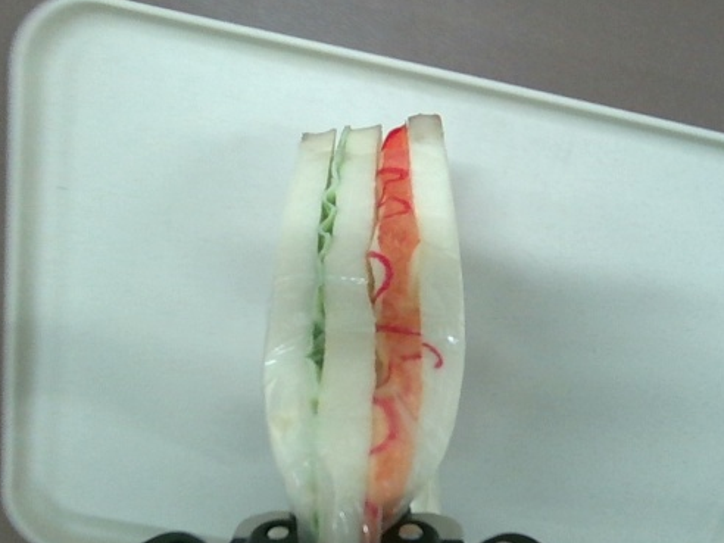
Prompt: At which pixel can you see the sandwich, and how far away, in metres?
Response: (364, 371), 0.126 m

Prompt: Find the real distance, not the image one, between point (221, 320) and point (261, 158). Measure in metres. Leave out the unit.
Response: 0.078

